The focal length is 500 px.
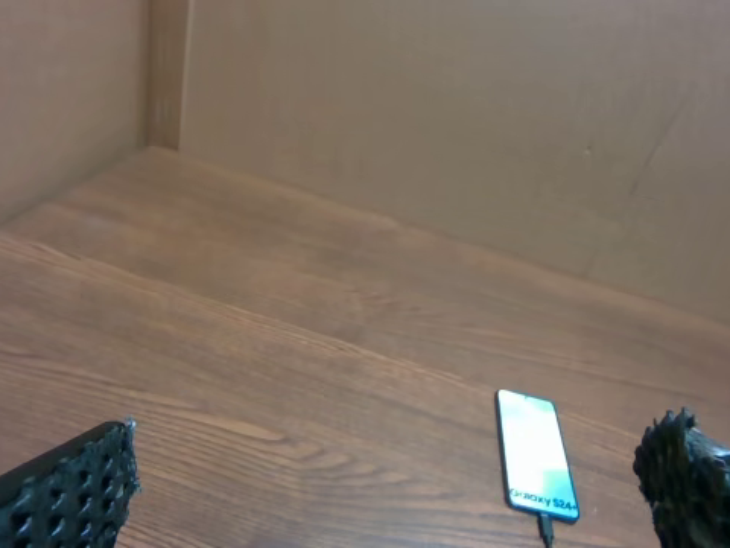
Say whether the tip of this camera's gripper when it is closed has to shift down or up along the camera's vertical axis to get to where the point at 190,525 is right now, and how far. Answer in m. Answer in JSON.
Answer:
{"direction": "down", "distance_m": 0.174}

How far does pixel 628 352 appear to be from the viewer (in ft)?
2.49

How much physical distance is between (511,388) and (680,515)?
0.57 m

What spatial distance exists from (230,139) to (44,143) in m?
0.31

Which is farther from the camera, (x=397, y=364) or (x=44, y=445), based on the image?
(x=397, y=364)

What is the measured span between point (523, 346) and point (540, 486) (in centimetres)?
23.7

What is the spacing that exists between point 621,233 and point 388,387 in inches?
22.09

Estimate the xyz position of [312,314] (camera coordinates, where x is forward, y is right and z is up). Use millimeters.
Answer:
(658, -69, -53)

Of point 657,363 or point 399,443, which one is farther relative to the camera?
point 657,363

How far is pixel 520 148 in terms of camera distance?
0.84 m

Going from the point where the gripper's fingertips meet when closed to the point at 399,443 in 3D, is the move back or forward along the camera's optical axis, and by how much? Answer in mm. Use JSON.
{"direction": "forward", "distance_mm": 426}

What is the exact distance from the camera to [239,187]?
0.90 metres

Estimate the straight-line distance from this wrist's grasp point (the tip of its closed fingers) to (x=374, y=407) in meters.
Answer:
0.47

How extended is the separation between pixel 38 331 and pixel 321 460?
0.33 metres

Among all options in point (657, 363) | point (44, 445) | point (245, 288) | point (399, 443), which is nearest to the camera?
point (44, 445)

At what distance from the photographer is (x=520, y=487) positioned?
502mm

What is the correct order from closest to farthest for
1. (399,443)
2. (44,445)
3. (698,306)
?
(44,445)
(399,443)
(698,306)

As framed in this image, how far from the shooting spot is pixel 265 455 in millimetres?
475

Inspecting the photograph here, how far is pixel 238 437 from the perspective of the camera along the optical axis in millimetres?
483

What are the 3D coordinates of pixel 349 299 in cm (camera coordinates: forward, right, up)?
(70.4, -2.3, -3.6)

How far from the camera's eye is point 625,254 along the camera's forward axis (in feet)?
2.93

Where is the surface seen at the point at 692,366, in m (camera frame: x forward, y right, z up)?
(0.768, 0.520, -0.146)

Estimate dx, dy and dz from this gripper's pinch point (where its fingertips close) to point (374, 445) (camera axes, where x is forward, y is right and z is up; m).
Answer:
(0.417, 0.010, -0.144)

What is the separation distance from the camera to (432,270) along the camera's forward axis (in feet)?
2.69

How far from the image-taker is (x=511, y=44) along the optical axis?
766 millimetres

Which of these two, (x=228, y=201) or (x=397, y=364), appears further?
(x=228, y=201)

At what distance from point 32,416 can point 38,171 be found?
1.385ft
